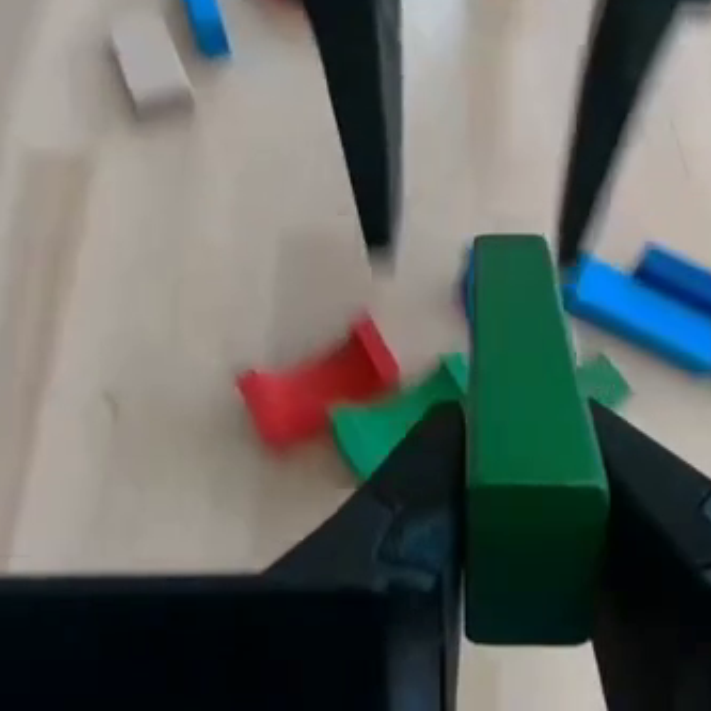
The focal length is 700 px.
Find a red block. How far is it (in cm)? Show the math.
Location: (346, 376)
Endpoints: (253, 417), (390, 352)
Size in pixels = sqrt((390 - 253)**2 + (417 - 352)**2) = 152 px
Actual size ~ 5.9 cm
Distance from the camera = focal length * actual size / size in pixels = 700 * 5.9 / 152 = 27.2 cm
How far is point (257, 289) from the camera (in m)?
0.322
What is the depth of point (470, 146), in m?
0.367
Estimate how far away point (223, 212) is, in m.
0.337
